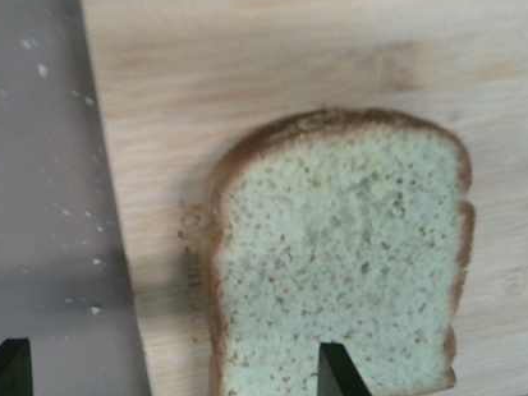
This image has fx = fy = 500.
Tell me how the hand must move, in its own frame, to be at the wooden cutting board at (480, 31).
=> 11.1 cm right, 11.0 cm up, 3.1 cm forward
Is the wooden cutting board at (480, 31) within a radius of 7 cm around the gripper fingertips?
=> nope
